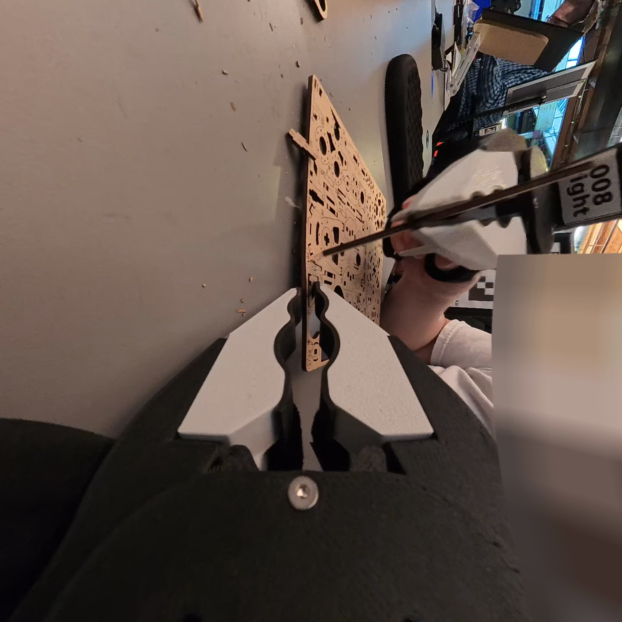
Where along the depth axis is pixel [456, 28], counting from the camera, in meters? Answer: The camera is 1.130 m from pixel [456, 28].
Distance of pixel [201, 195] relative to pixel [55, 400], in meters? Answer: Roughly 0.076 m.
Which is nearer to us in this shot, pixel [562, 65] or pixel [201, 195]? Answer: Pixel [201, 195], it seems.
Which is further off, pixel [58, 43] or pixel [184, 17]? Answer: Pixel [184, 17] is deeper.
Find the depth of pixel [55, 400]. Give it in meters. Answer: The depth is 0.065 m.
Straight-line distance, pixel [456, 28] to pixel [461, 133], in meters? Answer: I'd say 0.705 m.
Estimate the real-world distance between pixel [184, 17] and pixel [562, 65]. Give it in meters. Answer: About 7.209 m.
